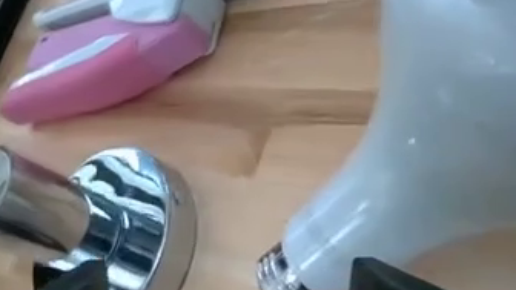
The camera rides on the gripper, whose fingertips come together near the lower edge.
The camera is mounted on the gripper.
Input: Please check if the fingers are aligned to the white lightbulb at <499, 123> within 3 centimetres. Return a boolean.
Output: false
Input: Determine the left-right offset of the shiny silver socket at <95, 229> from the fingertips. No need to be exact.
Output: 5 centimetres left
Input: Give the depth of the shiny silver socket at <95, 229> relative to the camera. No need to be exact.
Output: approximately 22 centimetres
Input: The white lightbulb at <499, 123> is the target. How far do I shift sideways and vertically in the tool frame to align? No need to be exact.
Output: 6 centimetres right and 3 centimetres up
